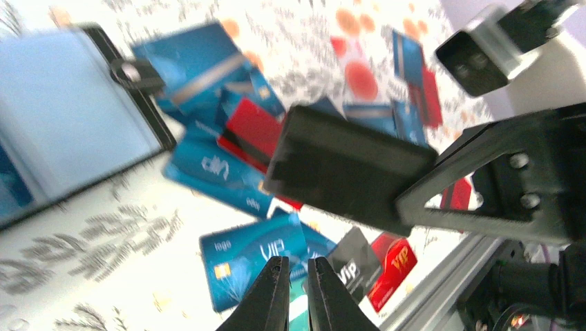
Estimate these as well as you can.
Reading the scene right to left like a line of text, which comes first, the black VIP card at [352, 258] or the blue VIP card at [238, 248]?
1. the black VIP card
2. the blue VIP card

1

From the camera's view, which side of the black VIP card at [352, 258], left or right, is nearer to the gripper?
1. left
2. right

1

